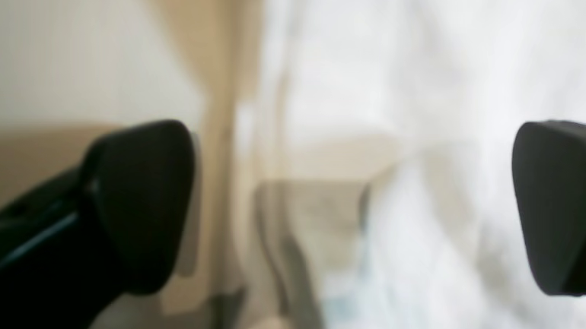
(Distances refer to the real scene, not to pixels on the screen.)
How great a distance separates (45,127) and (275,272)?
0.079 m

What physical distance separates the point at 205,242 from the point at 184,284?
1.6 centimetres

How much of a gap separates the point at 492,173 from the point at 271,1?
97mm

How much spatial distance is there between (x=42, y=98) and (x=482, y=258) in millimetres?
150

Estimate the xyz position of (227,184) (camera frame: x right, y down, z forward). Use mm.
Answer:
(-20, 6, 136)

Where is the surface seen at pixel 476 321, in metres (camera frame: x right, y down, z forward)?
(0.072, 0.062, 0.153)

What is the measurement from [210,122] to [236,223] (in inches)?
1.32

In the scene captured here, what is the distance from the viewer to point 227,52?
0.127 meters

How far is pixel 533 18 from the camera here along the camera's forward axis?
140 mm

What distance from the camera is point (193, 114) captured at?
129mm

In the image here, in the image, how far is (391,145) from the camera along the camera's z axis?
0.463 ft

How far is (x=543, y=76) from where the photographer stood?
144mm

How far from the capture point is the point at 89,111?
12.4cm

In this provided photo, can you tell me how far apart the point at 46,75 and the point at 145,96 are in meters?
0.024

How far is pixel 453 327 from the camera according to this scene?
0.500ft

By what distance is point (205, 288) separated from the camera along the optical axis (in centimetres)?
14.2

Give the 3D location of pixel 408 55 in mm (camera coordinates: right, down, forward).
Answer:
(39, -37, 136)

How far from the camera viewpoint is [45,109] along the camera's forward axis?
12.2 centimetres
